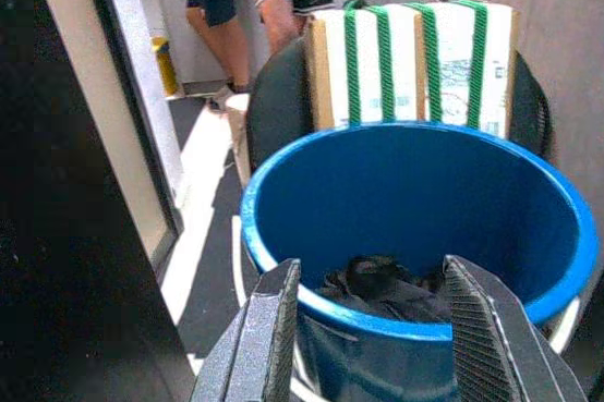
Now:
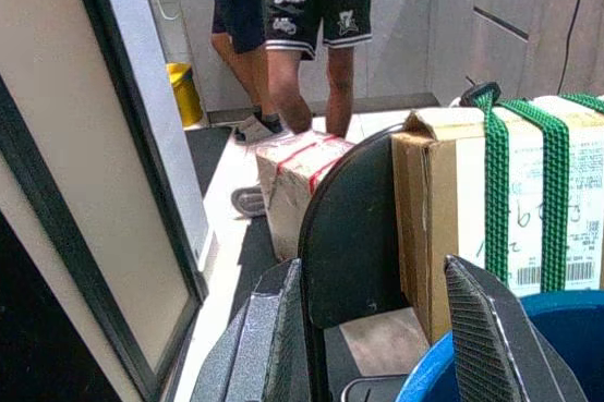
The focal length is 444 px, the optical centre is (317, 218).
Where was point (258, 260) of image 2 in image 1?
[229, 200]
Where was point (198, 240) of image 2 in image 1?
[176, 182]
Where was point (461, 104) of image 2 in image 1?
[341, 11]
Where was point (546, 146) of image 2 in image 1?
[378, 24]
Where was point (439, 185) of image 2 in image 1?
[317, 47]
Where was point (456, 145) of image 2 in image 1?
[326, 22]
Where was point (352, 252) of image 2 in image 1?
[280, 117]
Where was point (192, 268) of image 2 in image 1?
[171, 201]
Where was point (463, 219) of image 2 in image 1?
[332, 68]
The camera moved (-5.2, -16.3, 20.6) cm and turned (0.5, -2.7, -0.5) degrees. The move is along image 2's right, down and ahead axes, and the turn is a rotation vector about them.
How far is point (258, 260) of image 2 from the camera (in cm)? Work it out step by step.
In image 1: (229, 200)
Lens distortion: small
Corrected for the turn = (229, 200) rotated by (-0.5, 2.7, 0.5) degrees = (251, 203)
Disparity in y = 203 - 260 = -57 px
Pixels from centre = 203 - 218 = -15 px
Depth = (focal length × move down - pixels from centre × move ahead) / disparity = (444 × (-16.3) - (-15) × 20.6) / (-57) = (-7237.2 - (-309)) / (-57) = -6928.2 / (-57) = 121.5 cm
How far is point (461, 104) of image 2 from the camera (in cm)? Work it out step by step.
In image 1: (341, 11)
Lens distortion: small
Corrected for the turn = (341, 11) rotated by (-0.5, 2.7, 0.5) degrees = (364, 15)
Disparity in x = 364 - 461 = -97 px
Pixels from centre = 364 - 317 = 47 px
Depth = (focal length × move right - pixels from centre × move ahead) / disparity = (444 × (-5.2) - 47 × 20.6) / (-97) = (-2308.8 - 968.2) / (-97) = -3277 / (-97) = 33.8 cm
